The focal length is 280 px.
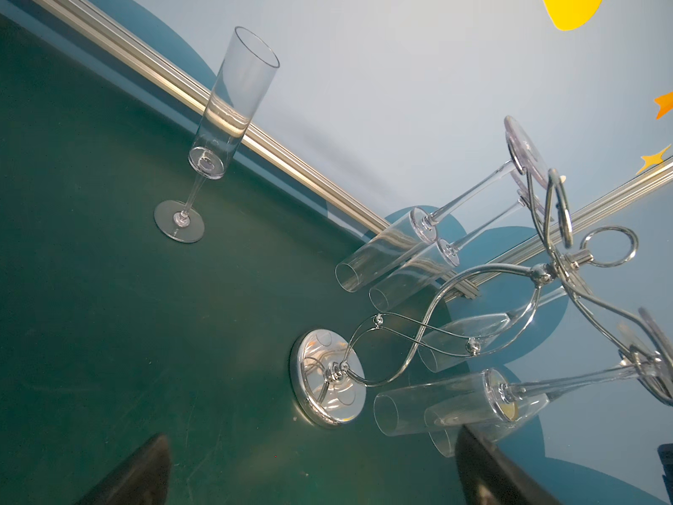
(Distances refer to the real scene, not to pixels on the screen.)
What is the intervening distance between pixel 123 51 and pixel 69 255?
0.953ft

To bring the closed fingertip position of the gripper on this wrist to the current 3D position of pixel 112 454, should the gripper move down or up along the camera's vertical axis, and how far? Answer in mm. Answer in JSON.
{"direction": "down", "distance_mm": 103}

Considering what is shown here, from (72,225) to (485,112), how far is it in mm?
674

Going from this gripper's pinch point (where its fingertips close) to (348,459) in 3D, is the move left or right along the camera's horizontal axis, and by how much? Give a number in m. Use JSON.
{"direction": "right", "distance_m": 0.025}

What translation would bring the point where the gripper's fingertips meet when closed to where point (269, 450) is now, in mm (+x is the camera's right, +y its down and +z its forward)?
(-70, 158, 220)

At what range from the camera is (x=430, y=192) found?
711 millimetres

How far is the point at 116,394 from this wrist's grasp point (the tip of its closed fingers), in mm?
255

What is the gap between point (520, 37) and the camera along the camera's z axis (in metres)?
0.506

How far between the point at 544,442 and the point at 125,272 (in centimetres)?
90.7

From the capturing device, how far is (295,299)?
18.40 inches

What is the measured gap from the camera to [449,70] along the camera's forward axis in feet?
1.729

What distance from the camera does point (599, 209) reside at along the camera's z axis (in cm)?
78.2

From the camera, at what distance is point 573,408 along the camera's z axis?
0.665 m

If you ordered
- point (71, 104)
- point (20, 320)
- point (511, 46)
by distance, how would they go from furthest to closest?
point (511, 46)
point (71, 104)
point (20, 320)

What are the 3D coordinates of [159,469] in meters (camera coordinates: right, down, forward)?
(-0.051, 0.059, 0.072)

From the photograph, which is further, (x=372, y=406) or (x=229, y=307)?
(x=372, y=406)

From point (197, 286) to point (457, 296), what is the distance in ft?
2.788

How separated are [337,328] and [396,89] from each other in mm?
408

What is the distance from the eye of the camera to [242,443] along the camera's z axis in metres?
0.291

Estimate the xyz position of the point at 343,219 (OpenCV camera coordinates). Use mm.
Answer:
(13, -70, 711)

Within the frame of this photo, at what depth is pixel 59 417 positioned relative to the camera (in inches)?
7.97

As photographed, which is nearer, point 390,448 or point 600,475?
point 390,448

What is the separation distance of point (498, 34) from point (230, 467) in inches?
26.57

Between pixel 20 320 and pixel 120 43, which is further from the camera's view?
pixel 120 43

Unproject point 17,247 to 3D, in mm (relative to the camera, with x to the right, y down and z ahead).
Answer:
(-303, -6, 243)

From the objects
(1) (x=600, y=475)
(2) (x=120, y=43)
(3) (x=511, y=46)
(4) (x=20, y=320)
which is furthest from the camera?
(1) (x=600, y=475)

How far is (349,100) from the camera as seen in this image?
1.767 ft
